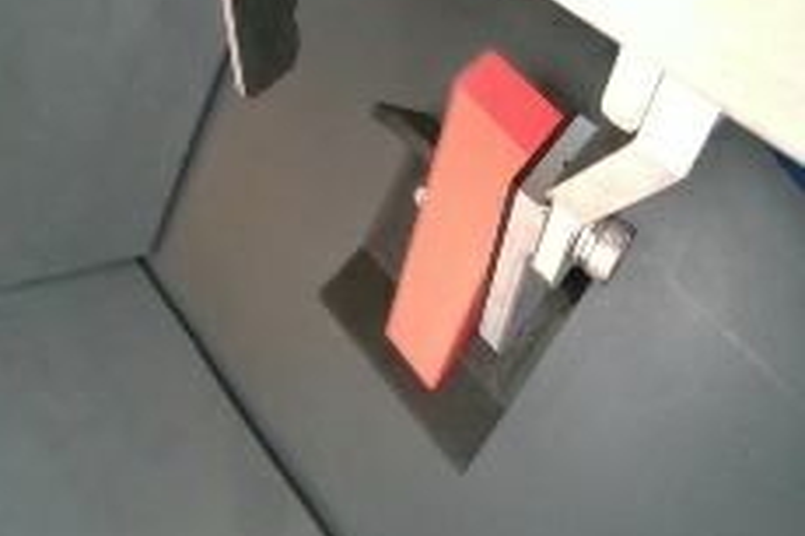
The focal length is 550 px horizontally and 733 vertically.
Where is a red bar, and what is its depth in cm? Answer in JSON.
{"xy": [495, 124], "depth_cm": 20.7}
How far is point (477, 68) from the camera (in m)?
0.22
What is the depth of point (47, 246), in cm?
45.4
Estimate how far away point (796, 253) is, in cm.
25.6
